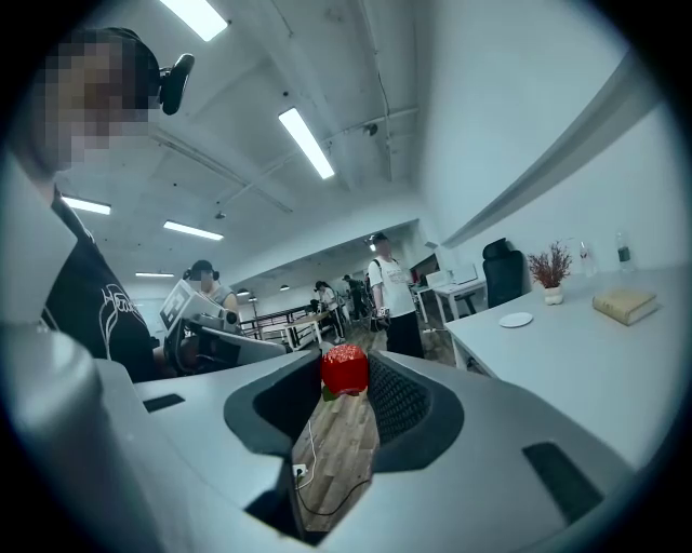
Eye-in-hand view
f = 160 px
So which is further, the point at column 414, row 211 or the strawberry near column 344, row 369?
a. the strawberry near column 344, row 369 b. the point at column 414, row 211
b
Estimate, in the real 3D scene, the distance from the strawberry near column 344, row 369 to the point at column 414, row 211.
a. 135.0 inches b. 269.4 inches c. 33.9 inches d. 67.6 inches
a
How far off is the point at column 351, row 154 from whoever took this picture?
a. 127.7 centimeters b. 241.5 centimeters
b
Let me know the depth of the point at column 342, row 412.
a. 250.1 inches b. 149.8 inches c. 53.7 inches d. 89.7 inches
c
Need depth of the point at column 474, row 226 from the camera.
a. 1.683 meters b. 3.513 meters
a
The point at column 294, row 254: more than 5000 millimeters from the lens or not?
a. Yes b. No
b
